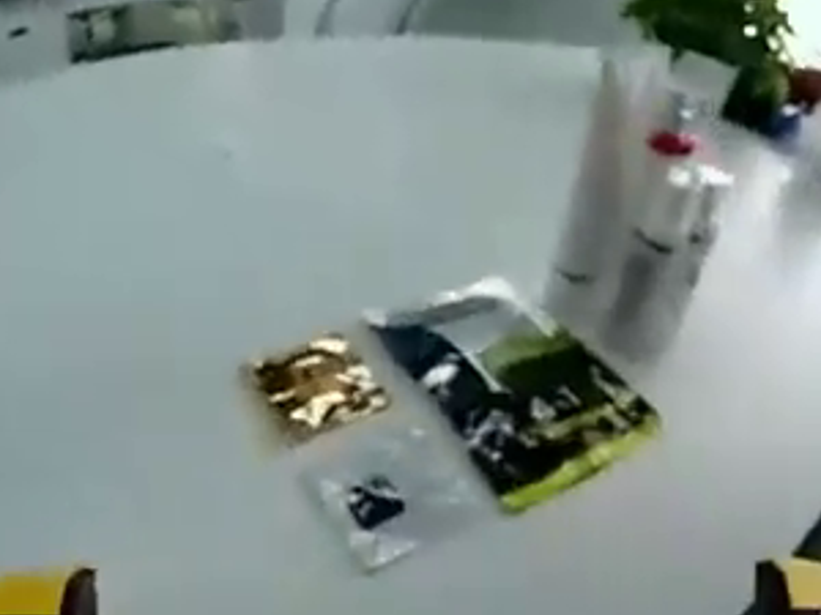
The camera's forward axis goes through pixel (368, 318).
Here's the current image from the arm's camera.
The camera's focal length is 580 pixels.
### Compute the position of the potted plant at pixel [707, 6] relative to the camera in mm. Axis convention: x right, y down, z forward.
565, -600, 864

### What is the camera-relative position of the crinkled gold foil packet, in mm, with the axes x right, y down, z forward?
-49, 35, 311

